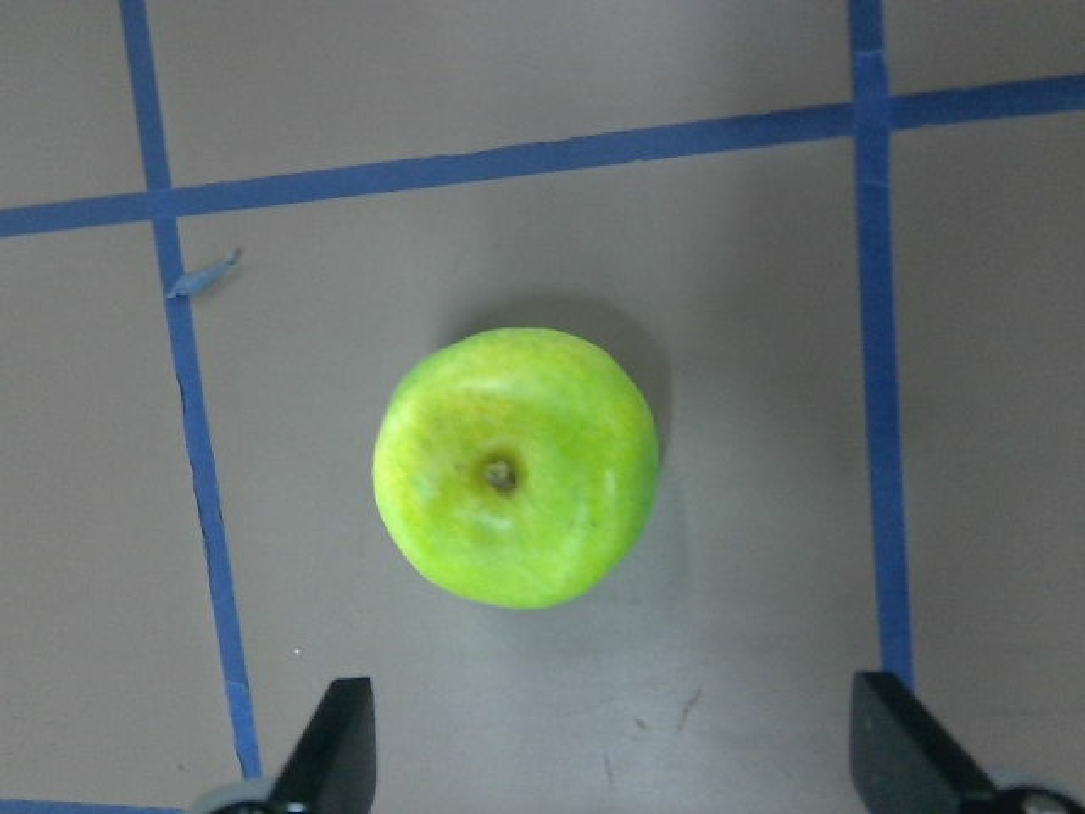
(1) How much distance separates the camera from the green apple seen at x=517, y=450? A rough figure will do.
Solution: It's roughly 8 inches from the lens.
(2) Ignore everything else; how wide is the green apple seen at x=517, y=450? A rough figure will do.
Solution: About 3 inches across.
